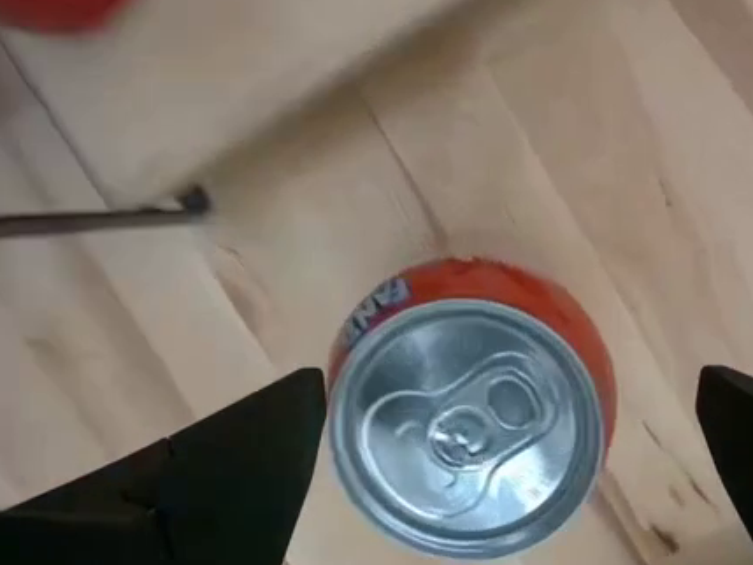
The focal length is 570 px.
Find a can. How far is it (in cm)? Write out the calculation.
Location: (474, 409)
Endpoints: (472, 258), (472, 557)
Size in pixels = 557 - 258 = 299 px
True size ≈ 5.8 cm
Depth = focal length × true size / size in pixels = 570 × 5.8 / 299 = 11.1 cm
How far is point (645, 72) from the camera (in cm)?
21.0
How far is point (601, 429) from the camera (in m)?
0.108
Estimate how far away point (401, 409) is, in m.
0.107
